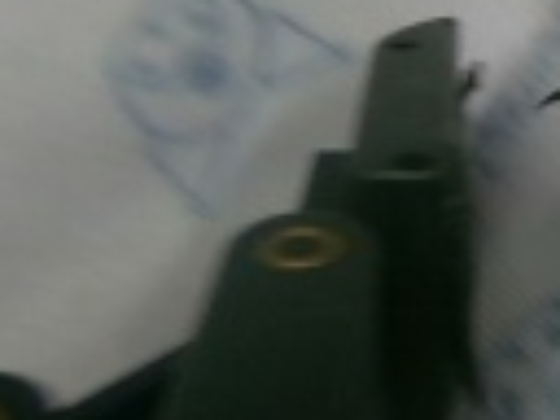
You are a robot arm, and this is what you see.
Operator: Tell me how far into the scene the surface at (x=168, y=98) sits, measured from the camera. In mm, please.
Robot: Around 107 mm.
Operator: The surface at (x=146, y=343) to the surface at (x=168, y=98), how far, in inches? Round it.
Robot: Around 1 in.
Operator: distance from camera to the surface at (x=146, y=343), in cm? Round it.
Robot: Around 10 cm.
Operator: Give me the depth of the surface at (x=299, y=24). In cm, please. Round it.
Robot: Around 11 cm.
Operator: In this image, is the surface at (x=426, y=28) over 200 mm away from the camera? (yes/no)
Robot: No.
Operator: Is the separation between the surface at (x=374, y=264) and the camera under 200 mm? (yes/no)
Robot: Yes.
